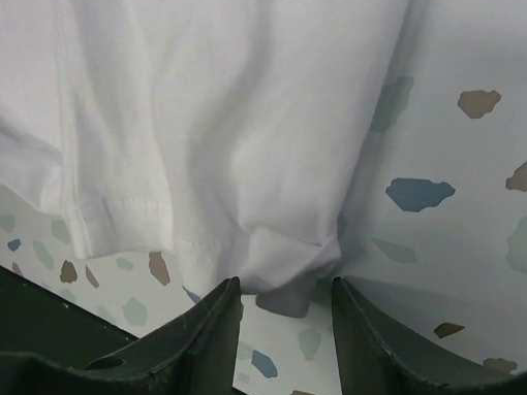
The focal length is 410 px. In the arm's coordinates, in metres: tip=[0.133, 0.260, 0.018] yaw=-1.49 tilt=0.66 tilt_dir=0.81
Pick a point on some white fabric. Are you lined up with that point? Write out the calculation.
White fabric: pixel (188, 121)
Going straight down, the gripper lands at: (285, 289)
Offset right in the image ≈ -0.026 m
Offset up in the image ≈ 0.059 m
Image right, in the arm's axes = (cos(yaw), sin(yaw)) = (cos(-1.49), sin(-1.49)) = (0.081, -0.997)
Image up, in the arm's axes = (-sin(yaw), cos(yaw)) = (0.997, 0.081)
Move = offset right × image right + offset up × image up = -0.026 × (0.081, -0.997) + 0.059 × (0.997, 0.081) = (0.057, 0.031) m
Goal = tip + move = (0.133, 0.260) + (0.057, 0.031) = (0.190, 0.291) m
Distance to move = √(0.057² + 0.031²) = 0.065 m
Lined up (within 0.02 m)? 0.065 ≥ 0.02, so no
